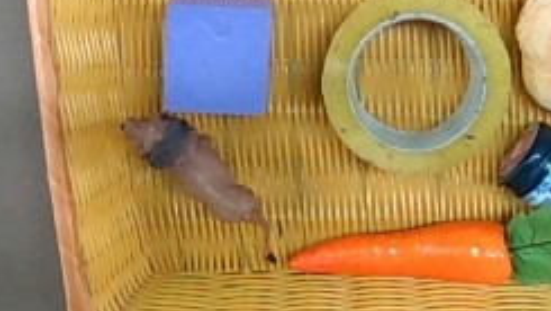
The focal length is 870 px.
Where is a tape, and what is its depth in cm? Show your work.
Pixel: (336, 82)
Opposite edges: (322, 81), (511, 81)
Apparent size = 511 - 322 = 189 px
True size: about 11.1 cm
Distance = focal length * true size / apparent size = 870 * 11.1 / 189 = 51.1 cm
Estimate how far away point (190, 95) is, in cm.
49.9
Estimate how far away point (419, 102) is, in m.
0.556
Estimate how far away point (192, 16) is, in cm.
48.9
